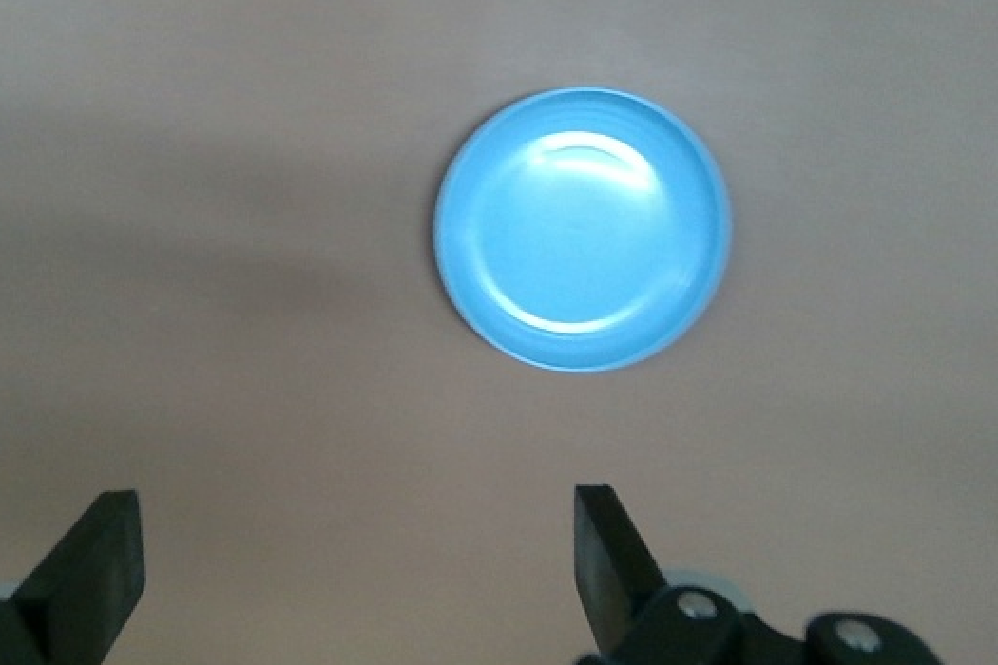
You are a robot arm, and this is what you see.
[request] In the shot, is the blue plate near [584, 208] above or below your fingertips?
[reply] above
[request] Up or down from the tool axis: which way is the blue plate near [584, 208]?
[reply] up
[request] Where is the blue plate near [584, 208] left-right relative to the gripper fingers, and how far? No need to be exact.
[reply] 14 cm to the right
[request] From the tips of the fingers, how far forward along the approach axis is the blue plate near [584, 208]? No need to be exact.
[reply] 36 cm
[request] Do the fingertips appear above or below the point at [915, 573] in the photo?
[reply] above
